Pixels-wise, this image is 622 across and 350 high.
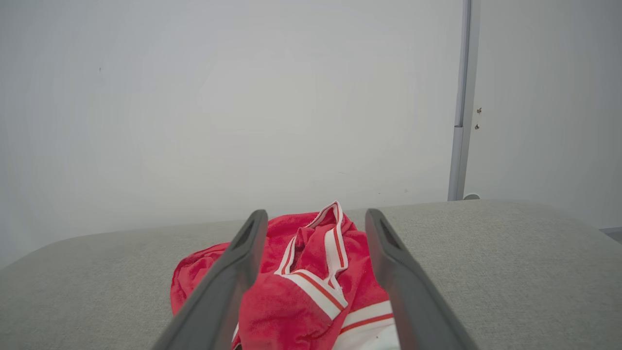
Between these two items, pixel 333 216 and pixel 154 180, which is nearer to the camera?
pixel 333 216

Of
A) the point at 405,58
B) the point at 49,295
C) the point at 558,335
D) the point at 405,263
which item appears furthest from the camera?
the point at 405,58

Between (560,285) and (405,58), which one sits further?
(405,58)

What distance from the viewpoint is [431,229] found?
0.332 metres

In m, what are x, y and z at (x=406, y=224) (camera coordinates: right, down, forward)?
(0.141, 0.074, 0.350)

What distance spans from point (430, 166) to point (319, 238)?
40.5cm

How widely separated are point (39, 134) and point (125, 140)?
20.5cm

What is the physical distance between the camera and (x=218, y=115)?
0.501 meters

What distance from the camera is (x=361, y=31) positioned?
1.471ft

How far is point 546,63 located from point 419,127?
0.960 ft

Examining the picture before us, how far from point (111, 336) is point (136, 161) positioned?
1.281 feet

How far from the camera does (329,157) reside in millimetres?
535

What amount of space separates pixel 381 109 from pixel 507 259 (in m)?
0.336

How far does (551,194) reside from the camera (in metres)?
0.583

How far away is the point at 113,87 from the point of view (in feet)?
1.564

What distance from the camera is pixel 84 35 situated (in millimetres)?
441

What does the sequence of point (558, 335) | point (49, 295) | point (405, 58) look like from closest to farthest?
point (558, 335)
point (49, 295)
point (405, 58)

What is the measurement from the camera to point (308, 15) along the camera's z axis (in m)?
0.438

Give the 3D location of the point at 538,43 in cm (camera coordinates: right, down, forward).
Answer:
(46.3, -26.3, 46.1)

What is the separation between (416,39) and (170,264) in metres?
0.574

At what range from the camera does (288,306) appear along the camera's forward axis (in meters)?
0.171

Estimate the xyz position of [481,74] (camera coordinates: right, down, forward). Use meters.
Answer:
(0.352, -0.205, 0.482)
